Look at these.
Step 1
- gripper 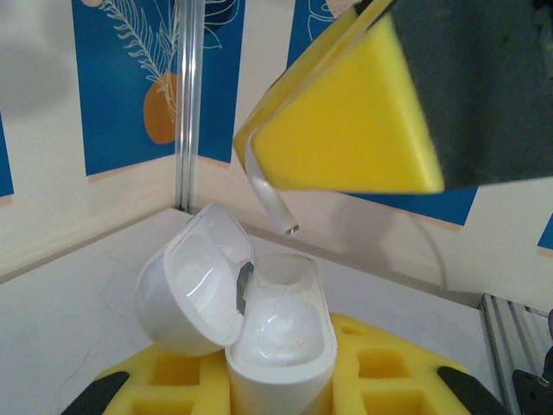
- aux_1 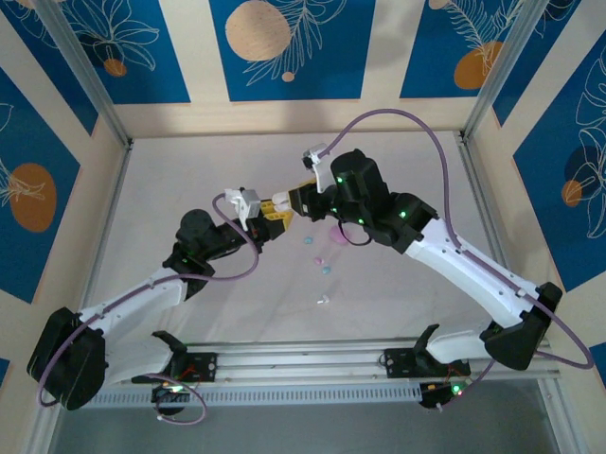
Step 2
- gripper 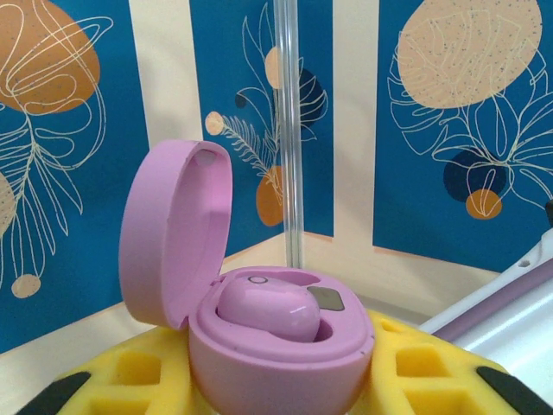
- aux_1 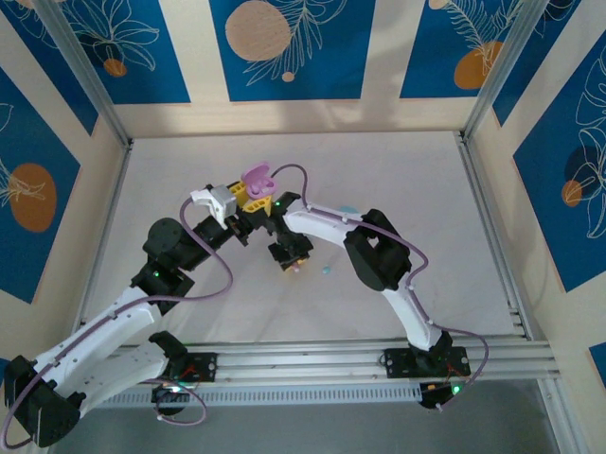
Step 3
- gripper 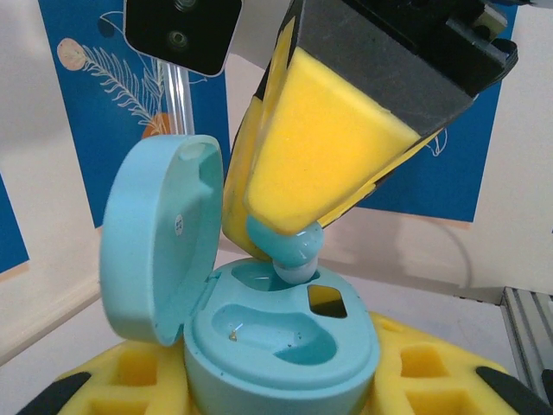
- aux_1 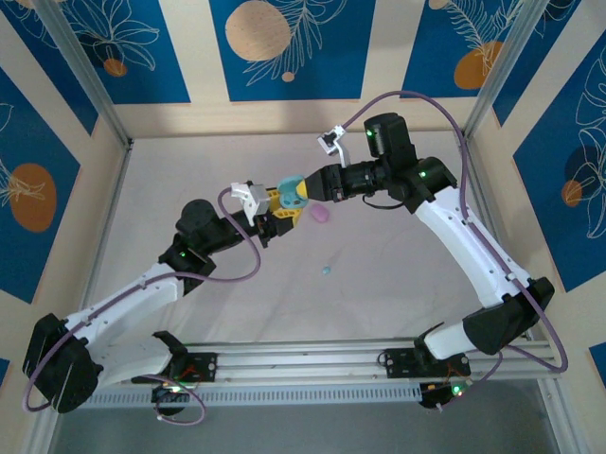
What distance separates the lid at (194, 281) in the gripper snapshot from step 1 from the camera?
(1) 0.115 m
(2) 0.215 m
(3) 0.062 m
(3) 0.062 m
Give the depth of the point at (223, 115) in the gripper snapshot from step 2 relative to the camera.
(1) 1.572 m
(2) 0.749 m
(2) 0.749 m
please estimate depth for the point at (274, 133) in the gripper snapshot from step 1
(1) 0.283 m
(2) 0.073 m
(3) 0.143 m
(2) 0.073 m
